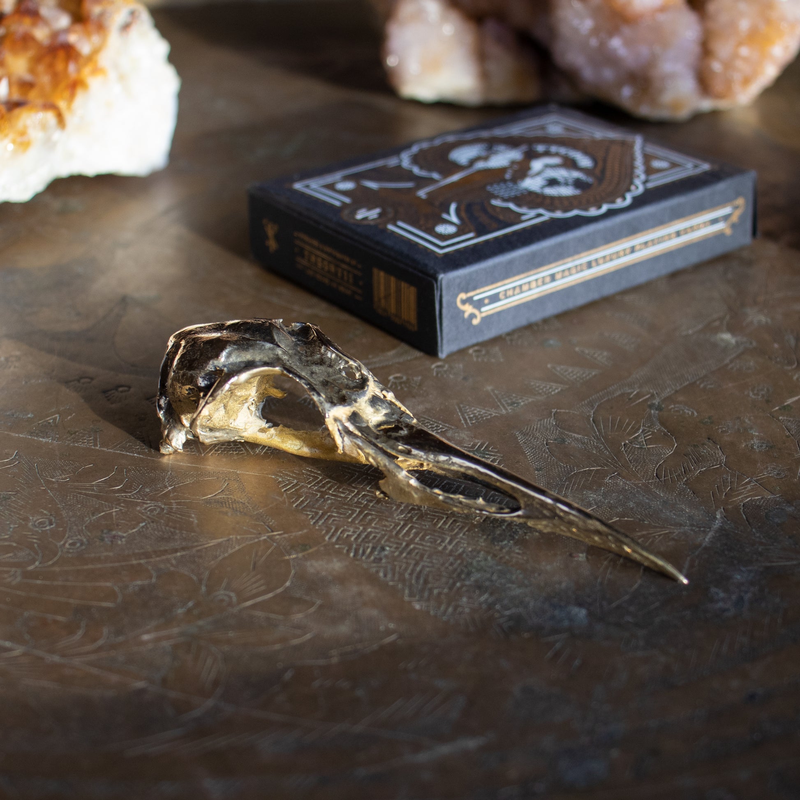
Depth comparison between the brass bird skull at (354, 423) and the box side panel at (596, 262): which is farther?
the box side panel
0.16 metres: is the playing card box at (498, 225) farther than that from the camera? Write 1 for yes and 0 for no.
1
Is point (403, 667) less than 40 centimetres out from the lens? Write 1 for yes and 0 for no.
1
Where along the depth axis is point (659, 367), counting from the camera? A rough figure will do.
32 centimetres
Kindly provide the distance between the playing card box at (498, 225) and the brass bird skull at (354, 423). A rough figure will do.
7 centimetres
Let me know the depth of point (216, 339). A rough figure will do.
29 centimetres
